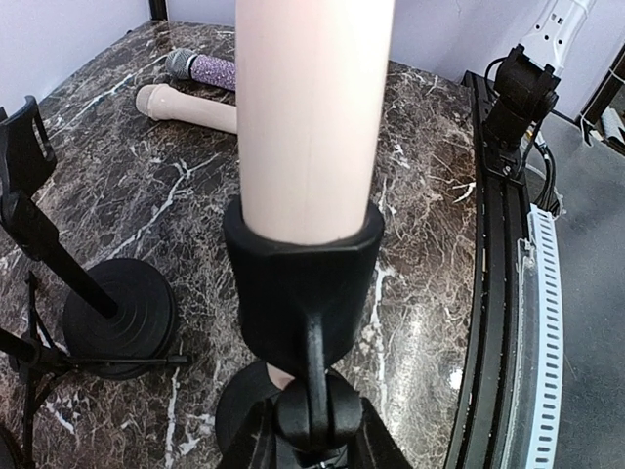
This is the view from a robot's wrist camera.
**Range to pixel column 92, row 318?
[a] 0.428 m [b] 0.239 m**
[b] 0.239 m

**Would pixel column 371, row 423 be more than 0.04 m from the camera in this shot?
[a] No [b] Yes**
[b] Yes

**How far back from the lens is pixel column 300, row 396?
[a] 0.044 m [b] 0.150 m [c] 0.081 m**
[c] 0.081 m

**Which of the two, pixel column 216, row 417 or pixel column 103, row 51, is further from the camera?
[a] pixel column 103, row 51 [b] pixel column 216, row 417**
[a] pixel column 103, row 51

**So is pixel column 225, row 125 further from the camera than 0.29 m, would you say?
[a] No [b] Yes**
[b] Yes

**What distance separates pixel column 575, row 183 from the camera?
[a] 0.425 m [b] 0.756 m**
[a] 0.425 m

